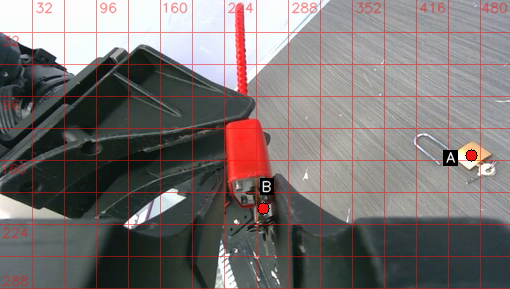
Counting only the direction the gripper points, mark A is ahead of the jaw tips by 0.116 m.
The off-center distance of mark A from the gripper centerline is 0.277 m to the right.
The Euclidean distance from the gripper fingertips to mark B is 0.037 m.
